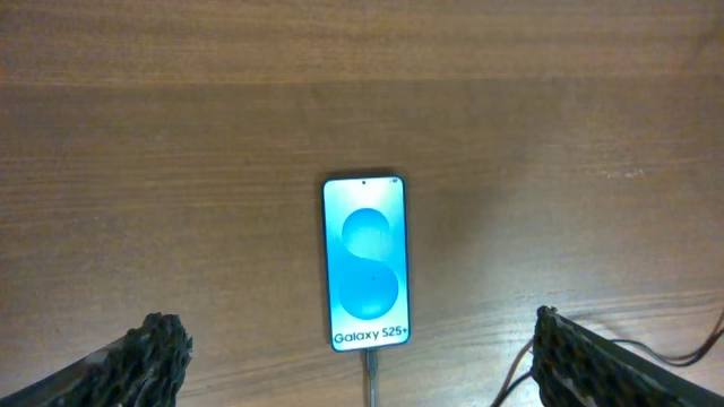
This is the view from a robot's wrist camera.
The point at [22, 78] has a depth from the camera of 27.8 cm.
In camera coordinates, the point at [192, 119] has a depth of 30.4 cm.
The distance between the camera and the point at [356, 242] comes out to 32.8 cm.
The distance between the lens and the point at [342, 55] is 32.5 cm.
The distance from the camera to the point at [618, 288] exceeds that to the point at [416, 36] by 6.4 cm.
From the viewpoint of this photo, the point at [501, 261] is 37.0 cm away.
